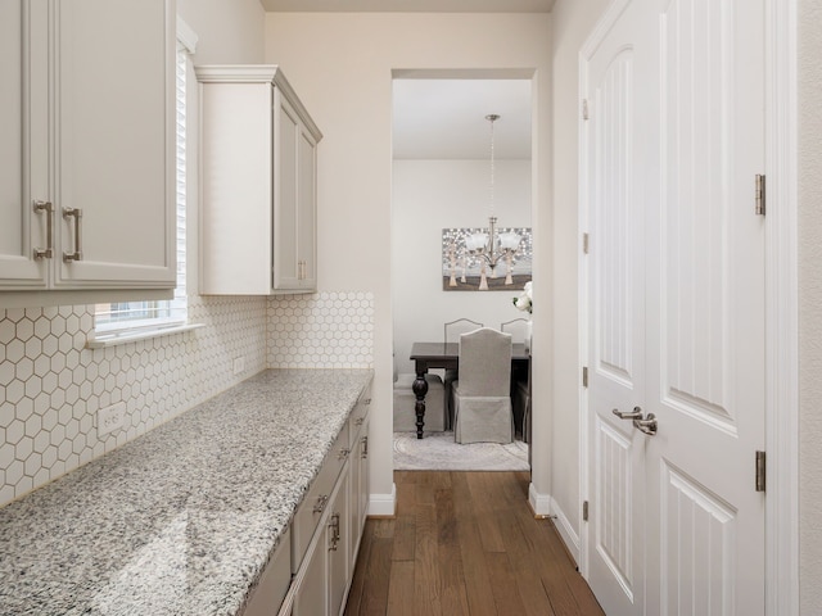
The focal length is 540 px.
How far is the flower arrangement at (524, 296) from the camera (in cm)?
396.7
